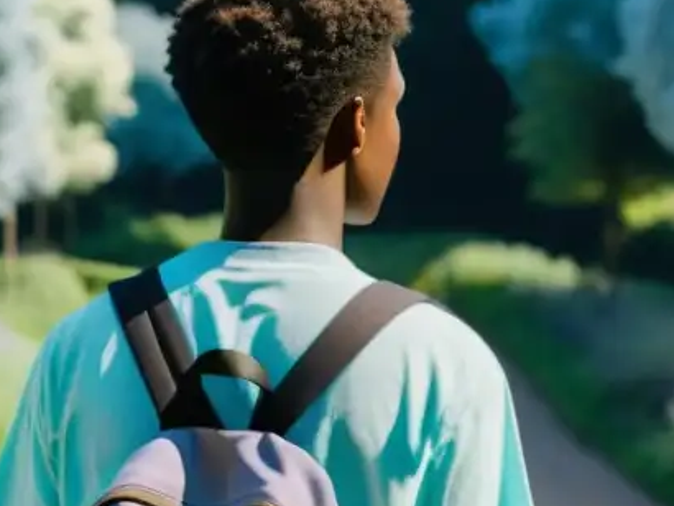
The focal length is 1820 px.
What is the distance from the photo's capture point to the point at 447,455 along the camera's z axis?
1872mm

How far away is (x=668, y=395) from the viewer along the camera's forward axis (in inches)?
638

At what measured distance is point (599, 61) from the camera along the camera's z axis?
21528mm

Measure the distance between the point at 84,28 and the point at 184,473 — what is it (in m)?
26.5

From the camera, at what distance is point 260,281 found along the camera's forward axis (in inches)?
74.8

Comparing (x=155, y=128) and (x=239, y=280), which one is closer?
(x=239, y=280)

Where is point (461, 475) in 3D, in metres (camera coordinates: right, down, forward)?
(0.13, 0.23, 1.88)

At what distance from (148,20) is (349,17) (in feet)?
117

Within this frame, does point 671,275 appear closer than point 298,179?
No

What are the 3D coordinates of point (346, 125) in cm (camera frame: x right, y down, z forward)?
(1, -14, 199)

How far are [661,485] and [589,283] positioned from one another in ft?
41.0

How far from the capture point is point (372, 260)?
106ft

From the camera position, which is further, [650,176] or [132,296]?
[650,176]

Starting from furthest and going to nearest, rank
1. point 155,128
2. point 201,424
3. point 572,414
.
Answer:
point 155,128
point 572,414
point 201,424

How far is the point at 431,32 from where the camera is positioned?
37.4 meters

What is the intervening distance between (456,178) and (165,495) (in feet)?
119

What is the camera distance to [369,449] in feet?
6.04

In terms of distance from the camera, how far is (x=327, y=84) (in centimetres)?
194

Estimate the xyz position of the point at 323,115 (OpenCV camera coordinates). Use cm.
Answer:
(-1, -15, 195)

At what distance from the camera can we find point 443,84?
3742 cm

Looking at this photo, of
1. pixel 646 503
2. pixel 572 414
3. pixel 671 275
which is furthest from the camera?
pixel 671 275

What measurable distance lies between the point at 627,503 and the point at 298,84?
11073 millimetres

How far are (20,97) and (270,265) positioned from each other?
55.9 feet
